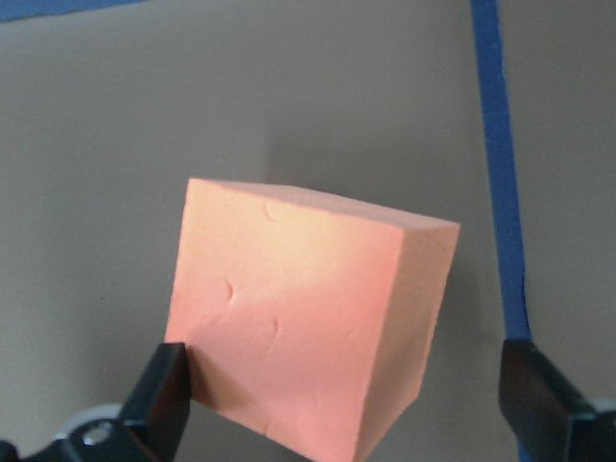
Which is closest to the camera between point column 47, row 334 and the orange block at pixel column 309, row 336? The orange block at pixel column 309, row 336
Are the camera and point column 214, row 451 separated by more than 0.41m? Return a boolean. False
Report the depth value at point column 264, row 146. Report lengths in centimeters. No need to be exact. Roughly 19cm
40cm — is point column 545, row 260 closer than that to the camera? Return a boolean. True
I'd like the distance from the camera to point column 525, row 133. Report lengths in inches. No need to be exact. Roughly 8in
